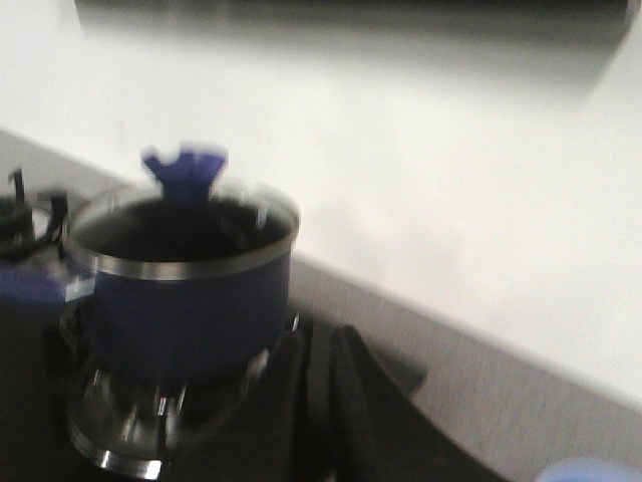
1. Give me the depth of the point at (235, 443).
2.7 inches.
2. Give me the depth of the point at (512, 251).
19.6 inches.
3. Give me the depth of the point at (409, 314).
22.7 inches.
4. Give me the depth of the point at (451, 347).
20.6 inches.
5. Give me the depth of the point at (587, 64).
16.5 inches.
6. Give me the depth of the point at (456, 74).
19.1 inches.
